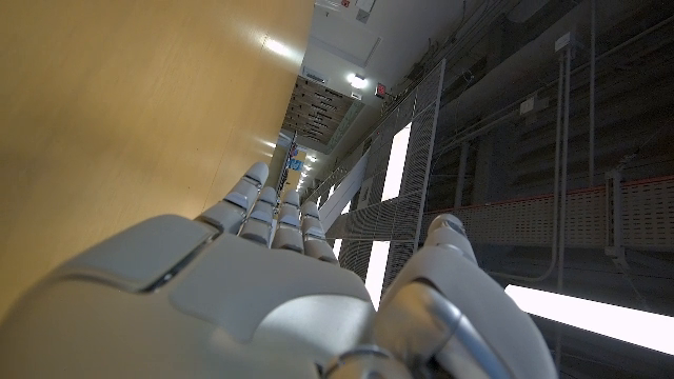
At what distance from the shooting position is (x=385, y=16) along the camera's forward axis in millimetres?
4239

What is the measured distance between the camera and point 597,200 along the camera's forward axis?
1.448 meters

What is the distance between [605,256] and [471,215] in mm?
1013

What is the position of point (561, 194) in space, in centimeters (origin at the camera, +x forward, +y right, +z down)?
(162.7, 159.7, -0.6)

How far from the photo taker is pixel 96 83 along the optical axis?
5.53 inches

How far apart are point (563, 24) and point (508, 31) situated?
212.4 cm

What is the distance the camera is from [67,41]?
11.9cm

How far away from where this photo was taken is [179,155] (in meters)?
0.269

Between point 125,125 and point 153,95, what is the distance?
3.6 centimetres

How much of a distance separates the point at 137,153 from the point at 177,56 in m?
0.088

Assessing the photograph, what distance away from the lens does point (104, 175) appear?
0.553 feet

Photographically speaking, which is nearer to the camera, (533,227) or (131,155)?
(131,155)

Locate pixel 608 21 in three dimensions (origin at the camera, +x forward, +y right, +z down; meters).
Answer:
(1.911, 2.252, -1.312)

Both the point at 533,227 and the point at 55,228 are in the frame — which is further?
the point at 533,227

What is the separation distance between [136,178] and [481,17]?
16.558 feet

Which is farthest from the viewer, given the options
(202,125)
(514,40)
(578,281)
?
(514,40)

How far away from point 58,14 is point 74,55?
0.70 inches

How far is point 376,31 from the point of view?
14.852ft

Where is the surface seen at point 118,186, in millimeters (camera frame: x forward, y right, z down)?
(186, -171, -6)

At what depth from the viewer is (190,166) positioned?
30.7cm

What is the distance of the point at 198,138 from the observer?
306 millimetres

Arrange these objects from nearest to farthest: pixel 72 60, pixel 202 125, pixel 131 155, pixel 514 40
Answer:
pixel 72 60
pixel 131 155
pixel 202 125
pixel 514 40

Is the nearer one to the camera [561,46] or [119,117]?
[119,117]
